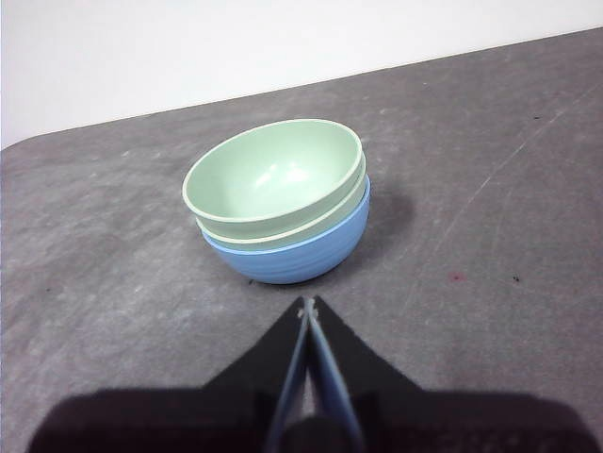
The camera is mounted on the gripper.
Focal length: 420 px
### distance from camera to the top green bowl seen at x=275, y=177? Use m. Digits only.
0.377

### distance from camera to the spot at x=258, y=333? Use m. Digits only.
0.298

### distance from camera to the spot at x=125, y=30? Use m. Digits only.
0.767

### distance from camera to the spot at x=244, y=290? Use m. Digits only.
0.341

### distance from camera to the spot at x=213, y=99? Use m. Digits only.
0.820

